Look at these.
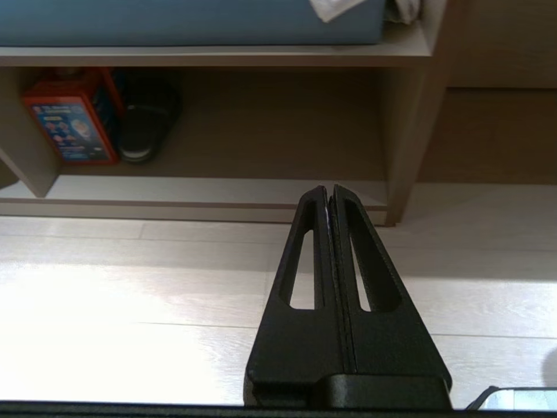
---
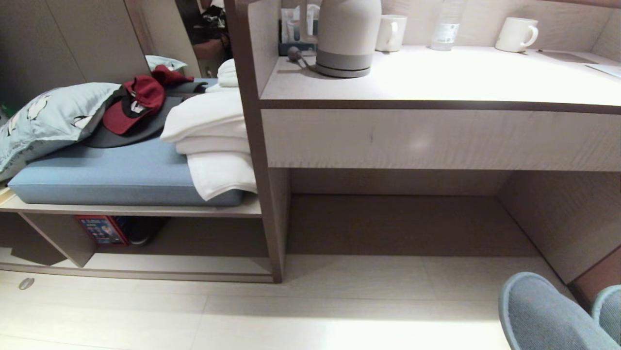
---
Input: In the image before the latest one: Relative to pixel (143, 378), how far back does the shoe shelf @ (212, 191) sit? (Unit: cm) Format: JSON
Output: {"estimate_cm": 15.8}
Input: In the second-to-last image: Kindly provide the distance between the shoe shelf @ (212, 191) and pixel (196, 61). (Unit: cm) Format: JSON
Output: {"estimate_cm": 34.2}
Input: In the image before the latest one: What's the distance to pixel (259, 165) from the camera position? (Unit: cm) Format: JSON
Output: {"estimate_cm": 91.2}
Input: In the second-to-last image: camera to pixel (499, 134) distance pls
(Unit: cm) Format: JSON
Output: {"estimate_cm": 102.6}
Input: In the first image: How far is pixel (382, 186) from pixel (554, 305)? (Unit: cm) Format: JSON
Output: {"estimate_cm": 42.4}
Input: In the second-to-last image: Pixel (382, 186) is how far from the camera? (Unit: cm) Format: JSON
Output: {"estimate_cm": 84.8}
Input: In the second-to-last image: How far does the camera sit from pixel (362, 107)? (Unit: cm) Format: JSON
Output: {"estimate_cm": 101.6}
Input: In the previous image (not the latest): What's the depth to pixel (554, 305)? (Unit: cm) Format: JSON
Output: {"estimate_cm": 73.5}
